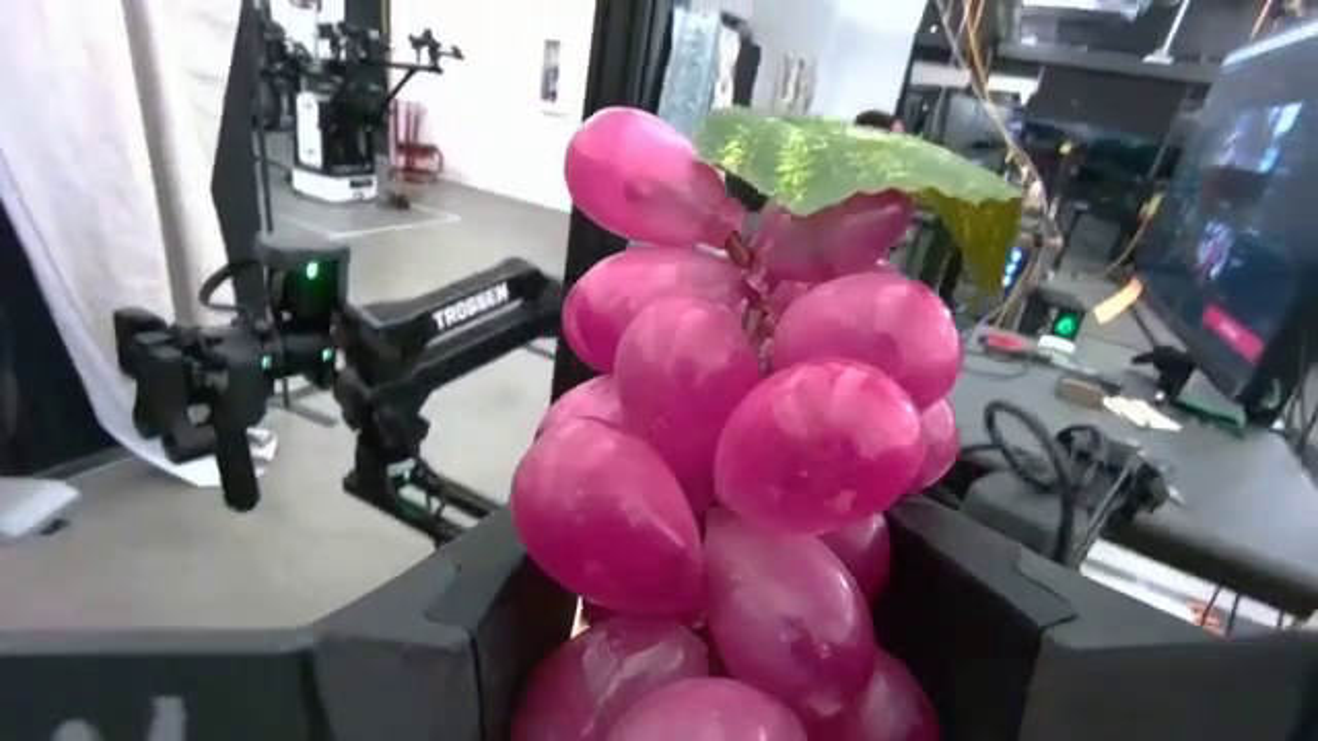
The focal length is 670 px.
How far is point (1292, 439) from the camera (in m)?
0.953
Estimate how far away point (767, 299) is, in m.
0.089
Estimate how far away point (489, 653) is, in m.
0.062
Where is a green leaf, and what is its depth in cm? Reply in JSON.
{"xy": [812, 161], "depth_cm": 8.5}
